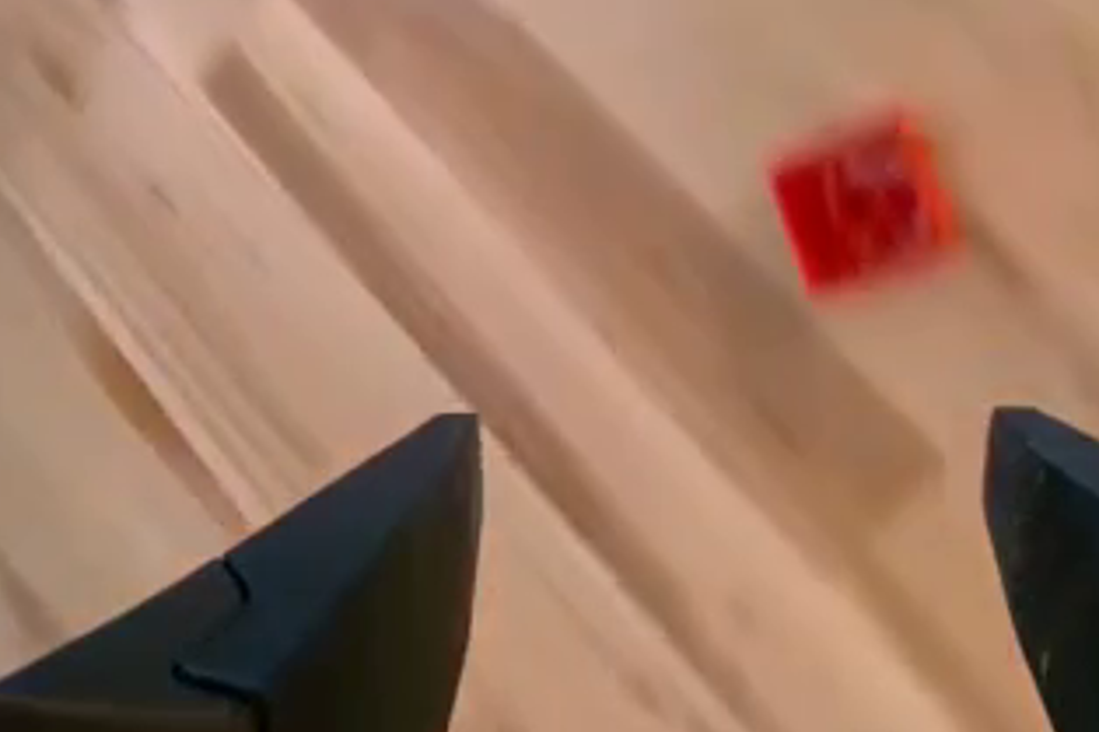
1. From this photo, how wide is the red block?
1.3in
